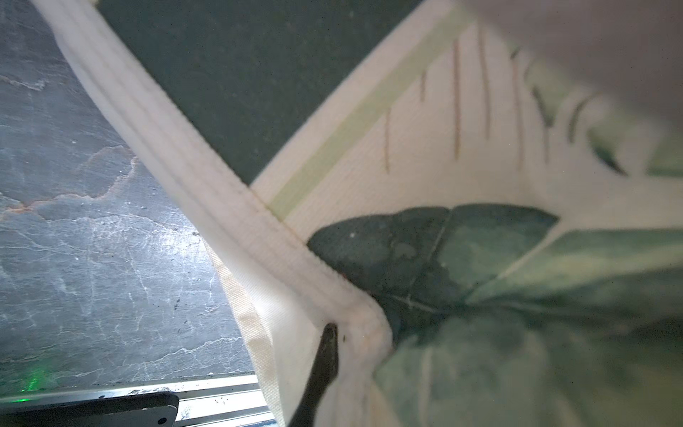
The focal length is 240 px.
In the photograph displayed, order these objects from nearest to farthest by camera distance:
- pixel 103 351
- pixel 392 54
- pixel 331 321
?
1. pixel 392 54
2. pixel 331 321
3. pixel 103 351

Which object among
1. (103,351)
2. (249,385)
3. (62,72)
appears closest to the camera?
(62,72)

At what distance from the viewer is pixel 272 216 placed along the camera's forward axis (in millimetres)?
68

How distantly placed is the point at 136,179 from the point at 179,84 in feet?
0.424

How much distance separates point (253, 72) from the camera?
6.2 cm

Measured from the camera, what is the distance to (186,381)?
0.210 metres

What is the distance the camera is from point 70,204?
0.482 ft

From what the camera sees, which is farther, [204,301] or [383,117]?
[204,301]

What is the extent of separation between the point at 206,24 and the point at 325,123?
0.040m

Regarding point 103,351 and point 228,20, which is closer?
point 228,20

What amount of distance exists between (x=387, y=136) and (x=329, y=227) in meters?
0.027

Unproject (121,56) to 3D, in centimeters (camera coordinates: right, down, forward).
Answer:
(-6.5, -4.2, 7.0)

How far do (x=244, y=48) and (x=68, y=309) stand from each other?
0.212 m

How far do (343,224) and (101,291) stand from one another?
0.201 m

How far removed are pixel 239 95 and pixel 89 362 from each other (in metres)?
0.232

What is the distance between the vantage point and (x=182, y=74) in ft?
0.218

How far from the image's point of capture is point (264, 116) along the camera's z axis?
64 millimetres

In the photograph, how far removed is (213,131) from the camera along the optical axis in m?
0.066

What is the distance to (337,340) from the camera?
0.076 m

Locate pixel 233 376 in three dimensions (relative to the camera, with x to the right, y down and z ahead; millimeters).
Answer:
(-103, 154, 231)

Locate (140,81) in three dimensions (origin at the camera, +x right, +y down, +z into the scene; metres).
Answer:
(-0.058, -0.034, 0.069)

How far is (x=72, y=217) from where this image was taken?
0.149m

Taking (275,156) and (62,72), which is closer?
(275,156)
